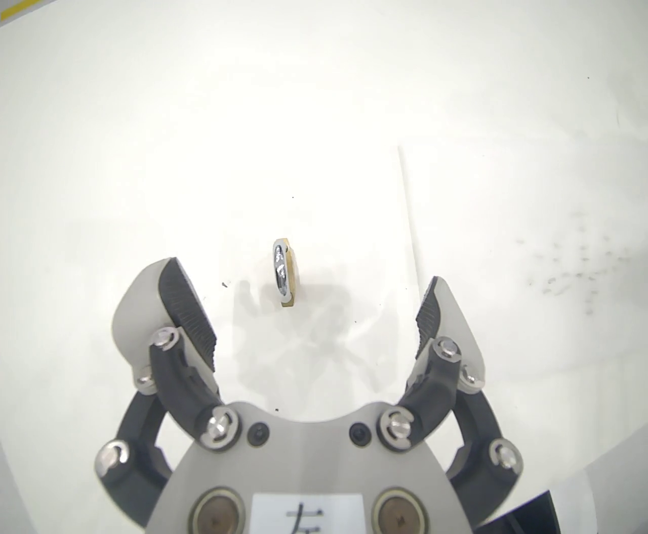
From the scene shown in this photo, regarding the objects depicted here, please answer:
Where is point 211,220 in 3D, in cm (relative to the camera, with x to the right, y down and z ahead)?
(-8.0, -3.7, 18.7)

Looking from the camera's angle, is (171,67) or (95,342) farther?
(171,67)

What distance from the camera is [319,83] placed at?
0.200m

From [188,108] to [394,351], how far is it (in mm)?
257

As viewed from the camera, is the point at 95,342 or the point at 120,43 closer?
the point at 95,342

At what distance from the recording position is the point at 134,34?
0.197m

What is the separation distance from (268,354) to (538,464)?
0.812 feet

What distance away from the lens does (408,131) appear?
0.199 m

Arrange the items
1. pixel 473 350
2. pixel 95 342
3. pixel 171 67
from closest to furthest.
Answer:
1. pixel 473 350
2. pixel 95 342
3. pixel 171 67

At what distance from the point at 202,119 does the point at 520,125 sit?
0.279m

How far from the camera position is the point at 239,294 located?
0.183 meters

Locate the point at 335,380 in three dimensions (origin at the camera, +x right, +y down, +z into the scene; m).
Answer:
(0.016, 0.085, 0.182)

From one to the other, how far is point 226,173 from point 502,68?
274 mm

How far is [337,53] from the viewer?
0.666 ft

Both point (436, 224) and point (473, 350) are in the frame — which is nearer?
point (473, 350)

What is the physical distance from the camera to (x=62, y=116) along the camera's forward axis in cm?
18.7

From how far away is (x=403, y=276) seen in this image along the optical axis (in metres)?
0.189

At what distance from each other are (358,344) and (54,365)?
0.777ft

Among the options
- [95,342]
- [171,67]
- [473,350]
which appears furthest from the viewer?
[171,67]

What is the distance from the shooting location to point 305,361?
18.2 centimetres

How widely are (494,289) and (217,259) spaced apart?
8.72 inches

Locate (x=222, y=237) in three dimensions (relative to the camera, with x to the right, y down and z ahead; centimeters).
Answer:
(-7.1, -2.3, 18.6)

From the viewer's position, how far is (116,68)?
19.3 cm
